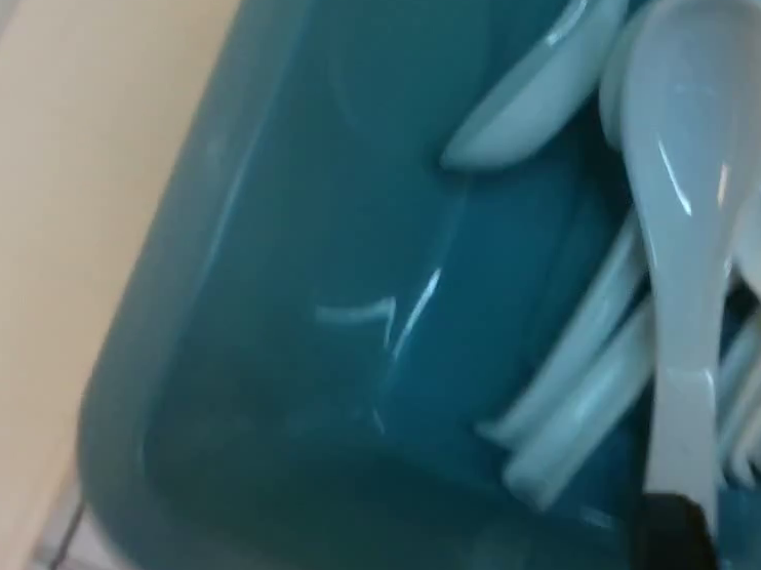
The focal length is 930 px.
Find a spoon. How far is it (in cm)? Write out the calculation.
Location: (531, 100)
Endpoints: (533, 48), (593, 88)
Span in pixels = sqrt((593 - 533)^2 + (88 - 48)^2) = 72 px
True span ≈ 1.8 cm
Depth = focal length * true span / span in pixels = 930 * 1.8 / 72 = 23.2 cm
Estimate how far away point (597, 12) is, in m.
0.23
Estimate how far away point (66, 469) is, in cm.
23.6
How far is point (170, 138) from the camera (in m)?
0.24
